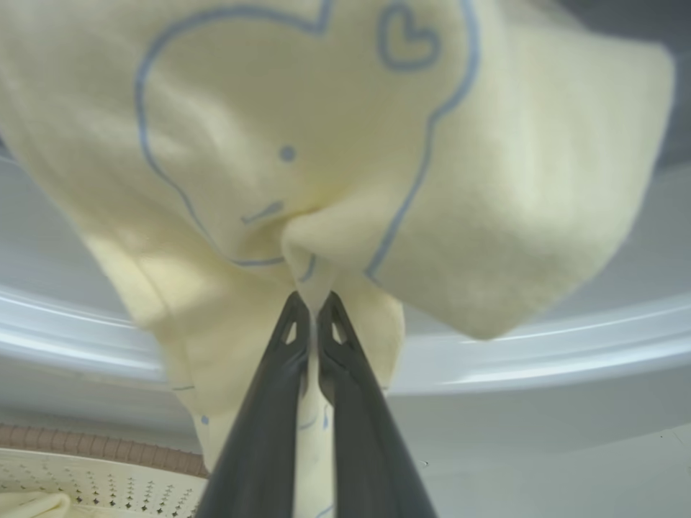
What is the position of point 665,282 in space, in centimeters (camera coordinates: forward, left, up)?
(12.2, -10.6, -0.8)

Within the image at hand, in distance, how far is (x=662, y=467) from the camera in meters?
0.657

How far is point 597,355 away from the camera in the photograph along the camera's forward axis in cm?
13.9

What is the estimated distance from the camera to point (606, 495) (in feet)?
1.809

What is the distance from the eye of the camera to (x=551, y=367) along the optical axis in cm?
14.4

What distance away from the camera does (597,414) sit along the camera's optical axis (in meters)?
0.201

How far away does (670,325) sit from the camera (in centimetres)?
13.0

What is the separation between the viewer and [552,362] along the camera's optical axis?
0.470 ft

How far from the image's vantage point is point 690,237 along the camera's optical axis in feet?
0.363

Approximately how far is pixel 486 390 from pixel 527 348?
0.080 ft

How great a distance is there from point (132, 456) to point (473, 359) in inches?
7.66

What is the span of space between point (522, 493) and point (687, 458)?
49.5cm

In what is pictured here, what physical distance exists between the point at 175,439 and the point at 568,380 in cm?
20.6

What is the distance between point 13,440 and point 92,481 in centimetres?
5.4

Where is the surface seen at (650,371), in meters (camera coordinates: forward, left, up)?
(0.138, -0.113, -0.042)

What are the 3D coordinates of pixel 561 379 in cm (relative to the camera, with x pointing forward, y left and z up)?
(14.5, -8.4, -4.7)

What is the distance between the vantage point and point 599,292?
0.128 meters
